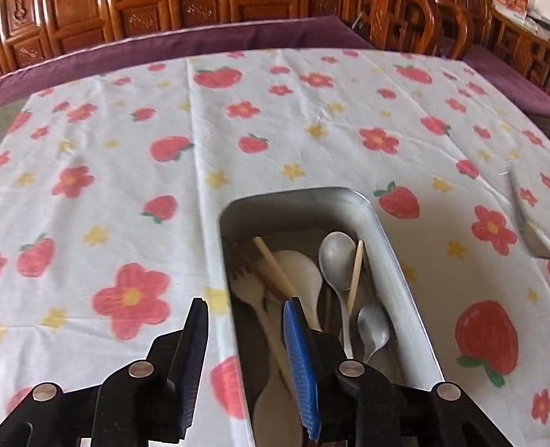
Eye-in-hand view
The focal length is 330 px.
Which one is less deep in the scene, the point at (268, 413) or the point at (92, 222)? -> The point at (268, 413)
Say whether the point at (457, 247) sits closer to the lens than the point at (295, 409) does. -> Nope
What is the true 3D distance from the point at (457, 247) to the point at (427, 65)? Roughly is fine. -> 507 millimeters
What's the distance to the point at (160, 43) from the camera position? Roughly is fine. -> 889 millimeters
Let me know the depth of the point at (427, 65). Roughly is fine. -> 606 millimeters
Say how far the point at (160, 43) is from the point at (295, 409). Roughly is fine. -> 1063 millimeters
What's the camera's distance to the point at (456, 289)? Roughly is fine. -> 268 millimeters
